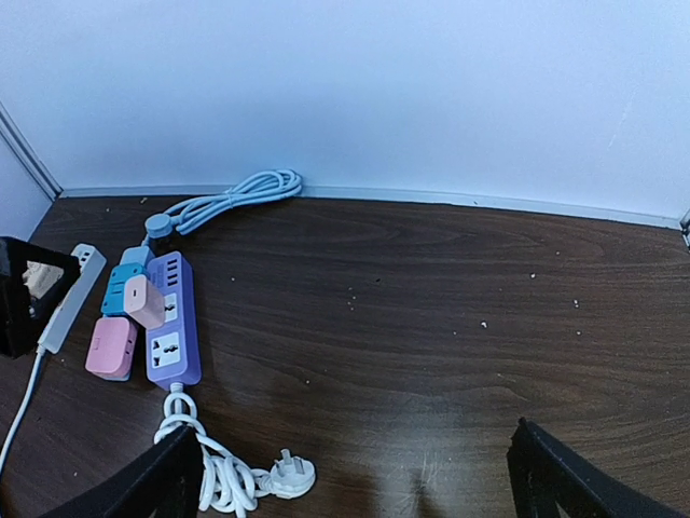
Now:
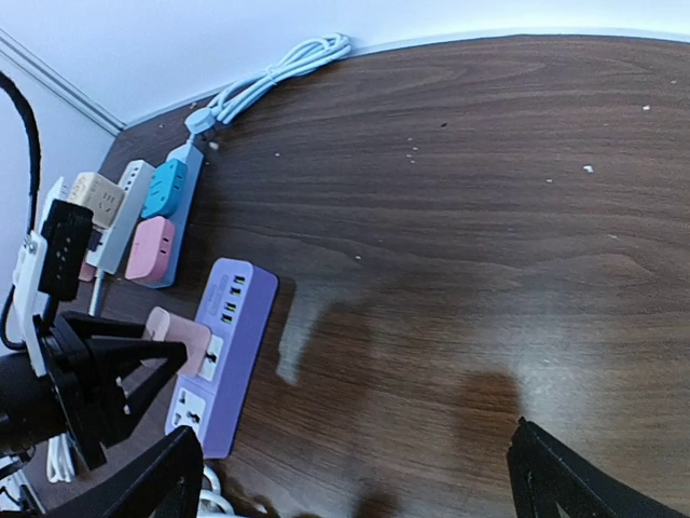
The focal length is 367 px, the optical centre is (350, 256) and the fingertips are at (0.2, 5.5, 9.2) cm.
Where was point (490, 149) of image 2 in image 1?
[412, 305]
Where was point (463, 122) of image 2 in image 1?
[393, 280]
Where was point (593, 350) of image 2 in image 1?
[482, 450]
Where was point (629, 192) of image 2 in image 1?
[512, 342]
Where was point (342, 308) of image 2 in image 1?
[295, 420]
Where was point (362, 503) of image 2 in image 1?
out of view
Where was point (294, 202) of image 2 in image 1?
[251, 327]
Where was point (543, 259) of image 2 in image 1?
[448, 390]
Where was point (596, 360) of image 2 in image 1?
[484, 457]
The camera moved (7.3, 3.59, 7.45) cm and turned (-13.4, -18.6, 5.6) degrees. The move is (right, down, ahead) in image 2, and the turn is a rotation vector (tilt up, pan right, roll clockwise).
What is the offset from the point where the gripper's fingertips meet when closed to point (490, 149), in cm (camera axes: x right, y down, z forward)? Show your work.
Match in image 1: (412, 305)
Lens distortion: too large to triangulate
Estimated depth: about 25.6 cm
Right of the camera: about 10.6 cm
Down from the camera: about -8.1 cm
Offset = (right, down, depth) - fingertips = (10.6, -8.1, 25.6) - (0.2, 5.5, 9.2) = (10.4, -13.6, 16.4) cm
Between the fingers? no
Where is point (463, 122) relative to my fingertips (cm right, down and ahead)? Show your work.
Match in image 1: (393, 280)
Lens distortion: too large to triangulate
Estimated depth: about 27.5 cm
Right of the camera: about 9.2 cm
Down from the camera: about -10.9 cm
Offset = (right, down, depth) - fingertips = (9.2, -10.9, 27.5) - (0.2, 5.5, 9.2) = (9.0, -16.4, 18.3) cm
Between the fingers? no
